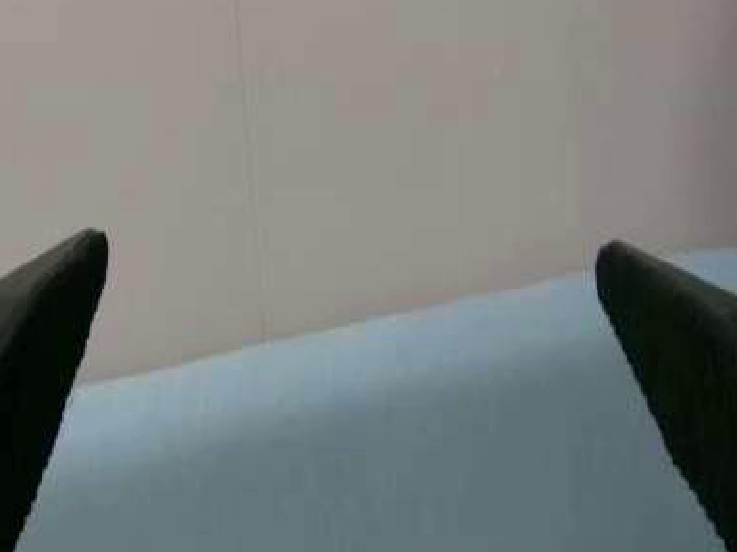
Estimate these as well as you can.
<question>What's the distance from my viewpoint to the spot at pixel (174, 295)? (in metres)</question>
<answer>0.574</answer>
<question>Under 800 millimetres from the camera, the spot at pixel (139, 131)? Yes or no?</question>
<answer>yes</answer>
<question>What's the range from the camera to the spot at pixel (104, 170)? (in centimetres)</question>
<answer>52.5</answer>
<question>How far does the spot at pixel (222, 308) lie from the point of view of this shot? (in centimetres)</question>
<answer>59.3</answer>
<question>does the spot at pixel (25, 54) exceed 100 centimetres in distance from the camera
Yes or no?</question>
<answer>no</answer>
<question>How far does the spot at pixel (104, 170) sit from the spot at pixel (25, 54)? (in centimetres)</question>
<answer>9.8</answer>
